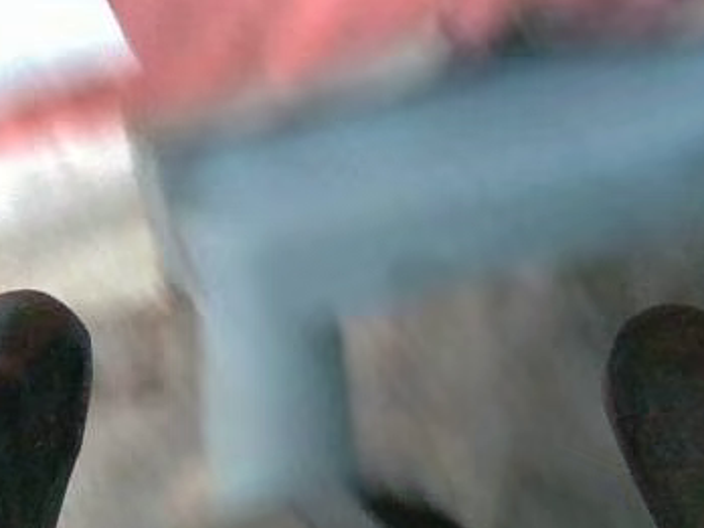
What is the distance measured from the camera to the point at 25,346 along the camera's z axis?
82 millimetres

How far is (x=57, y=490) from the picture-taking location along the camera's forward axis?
0.089 m

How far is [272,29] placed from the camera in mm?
201

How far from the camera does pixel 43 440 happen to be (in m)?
0.082

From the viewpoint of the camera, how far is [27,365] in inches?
3.16

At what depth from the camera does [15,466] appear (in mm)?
73

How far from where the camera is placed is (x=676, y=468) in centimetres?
8.7

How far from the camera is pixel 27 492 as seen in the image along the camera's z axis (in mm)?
77

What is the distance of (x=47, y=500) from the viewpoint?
0.084 m
